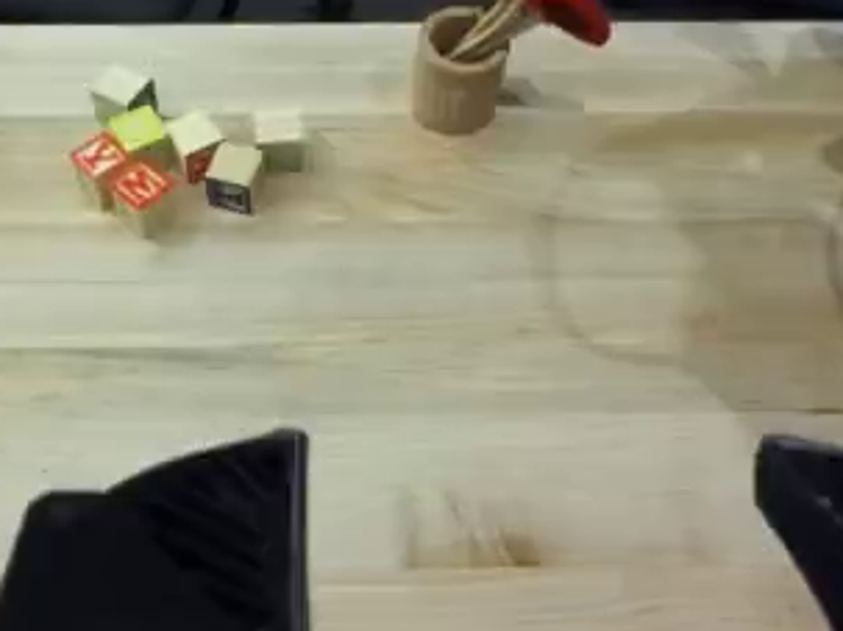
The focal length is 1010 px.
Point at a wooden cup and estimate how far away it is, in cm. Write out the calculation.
Position in the image: (457, 87)
Edges: (417, 63), (502, 77)
Span in pixels = sqrt((502 - 417)**2 + (77 - 63)**2) = 86 px
Real span ~ 5.5 cm
Depth = focal length * real span / span in pixels = 1010 * 5.5 / 86 = 64.6 cm
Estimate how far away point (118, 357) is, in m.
0.601
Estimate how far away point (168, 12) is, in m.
1.248
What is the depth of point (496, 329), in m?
0.610
